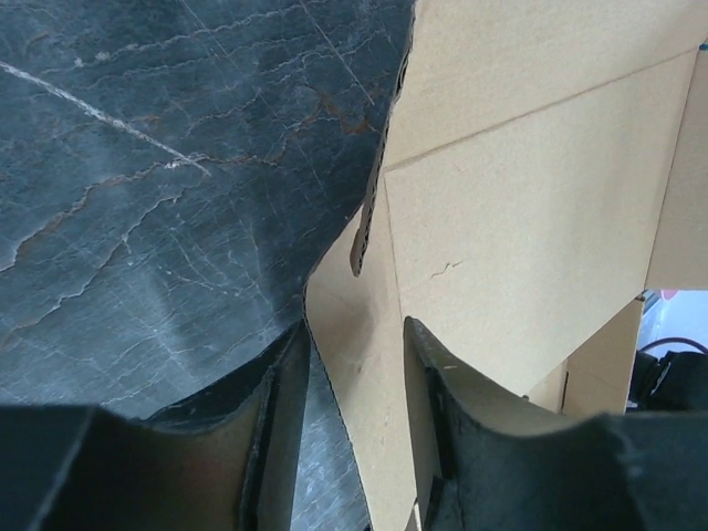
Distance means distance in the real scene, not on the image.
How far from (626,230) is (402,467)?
8.56 inches

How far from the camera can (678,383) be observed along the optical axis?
0.47 meters

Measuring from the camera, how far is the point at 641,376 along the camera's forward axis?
0.51m

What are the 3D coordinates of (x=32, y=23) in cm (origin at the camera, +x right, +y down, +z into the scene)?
(-9.4, -7.0, 12.3)

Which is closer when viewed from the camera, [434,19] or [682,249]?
[434,19]

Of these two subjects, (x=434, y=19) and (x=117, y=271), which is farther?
(x=117, y=271)

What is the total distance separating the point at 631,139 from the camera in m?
0.25

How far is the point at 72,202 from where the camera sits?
14.3cm

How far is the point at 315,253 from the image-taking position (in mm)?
217

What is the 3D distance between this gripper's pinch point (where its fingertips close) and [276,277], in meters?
0.07

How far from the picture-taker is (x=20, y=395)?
0.494 ft

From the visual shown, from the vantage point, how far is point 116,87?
5.54 inches

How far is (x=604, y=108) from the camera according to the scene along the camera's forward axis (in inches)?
8.54

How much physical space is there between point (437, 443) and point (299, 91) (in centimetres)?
15.5

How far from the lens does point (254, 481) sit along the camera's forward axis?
7.1 cm

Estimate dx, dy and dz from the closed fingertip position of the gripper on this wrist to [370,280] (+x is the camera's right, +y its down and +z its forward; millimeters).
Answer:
(5, -14, 10)

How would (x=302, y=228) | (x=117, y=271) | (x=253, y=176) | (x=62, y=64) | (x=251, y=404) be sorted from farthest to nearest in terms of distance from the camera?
(x=302, y=228), (x=253, y=176), (x=117, y=271), (x=62, y=64), (x=251, y=404)

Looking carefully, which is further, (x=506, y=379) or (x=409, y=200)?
(x=506, y=379)

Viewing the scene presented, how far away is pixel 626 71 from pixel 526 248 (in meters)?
0.10

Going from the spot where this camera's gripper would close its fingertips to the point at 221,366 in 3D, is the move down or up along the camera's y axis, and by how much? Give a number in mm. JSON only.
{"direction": "down", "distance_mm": 28}

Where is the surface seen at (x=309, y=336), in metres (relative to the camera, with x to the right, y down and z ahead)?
(-0.016, 0.022, 0.136)

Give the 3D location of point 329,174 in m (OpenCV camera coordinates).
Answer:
(-0.015, -0.044, 0.207)

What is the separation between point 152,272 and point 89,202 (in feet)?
0.11

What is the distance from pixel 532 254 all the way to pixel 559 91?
0.265 feet

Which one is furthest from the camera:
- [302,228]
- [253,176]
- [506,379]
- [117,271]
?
[506,379]

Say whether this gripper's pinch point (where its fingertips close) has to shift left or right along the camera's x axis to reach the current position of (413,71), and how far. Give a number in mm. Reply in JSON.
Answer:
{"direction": "right", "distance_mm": 19}

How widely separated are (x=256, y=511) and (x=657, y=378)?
0.56 m
